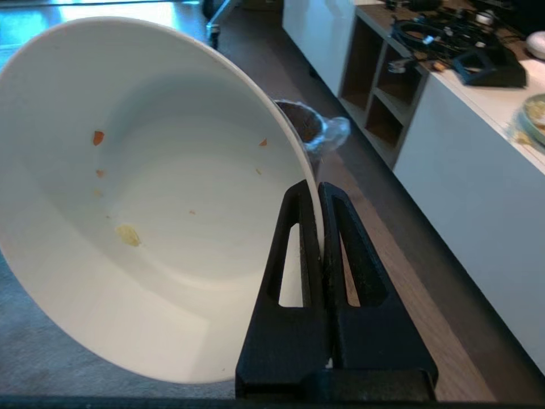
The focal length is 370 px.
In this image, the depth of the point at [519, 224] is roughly 64.0 cm.
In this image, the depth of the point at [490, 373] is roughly 75.9 cm.
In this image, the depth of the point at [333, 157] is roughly 120.6 cm.
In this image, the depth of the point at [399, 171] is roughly 98.1 cm.
